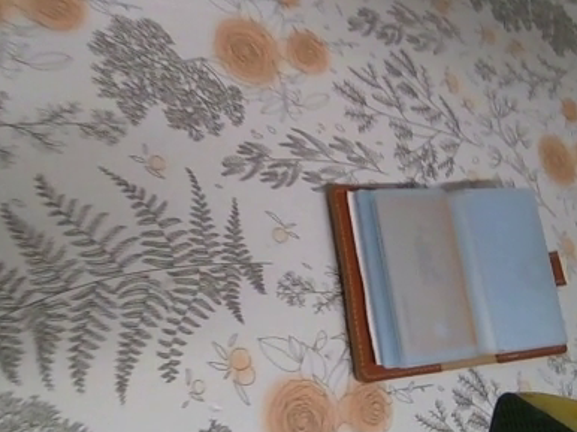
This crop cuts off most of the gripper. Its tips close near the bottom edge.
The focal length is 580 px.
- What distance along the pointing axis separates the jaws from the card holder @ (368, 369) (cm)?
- approximately 15.9cm
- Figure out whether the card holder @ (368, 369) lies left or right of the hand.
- right
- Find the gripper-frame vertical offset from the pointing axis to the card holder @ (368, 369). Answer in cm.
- 12.8cm down
